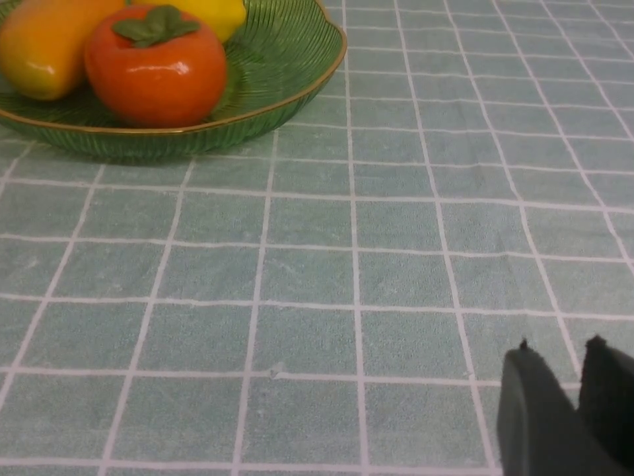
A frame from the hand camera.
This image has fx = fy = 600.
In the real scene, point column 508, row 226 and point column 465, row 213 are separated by 0.9 inches, point to point.
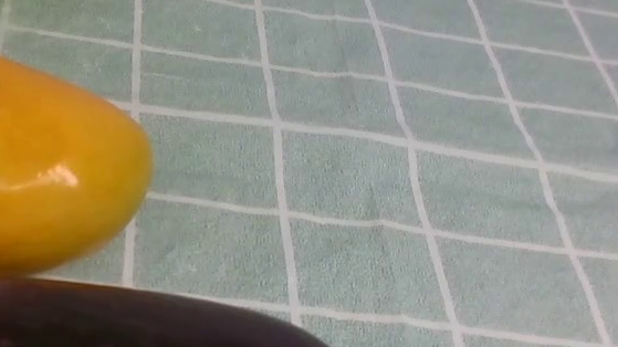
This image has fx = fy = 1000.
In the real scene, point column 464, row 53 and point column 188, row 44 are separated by 4.4 inches, point to point.
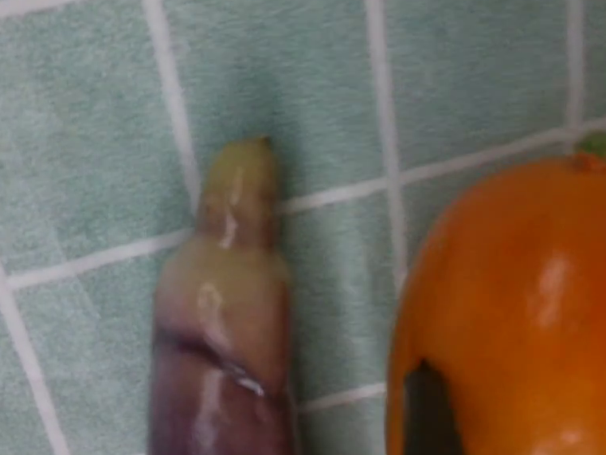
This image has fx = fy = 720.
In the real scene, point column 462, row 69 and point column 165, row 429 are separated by 3.6 inches, point to point.
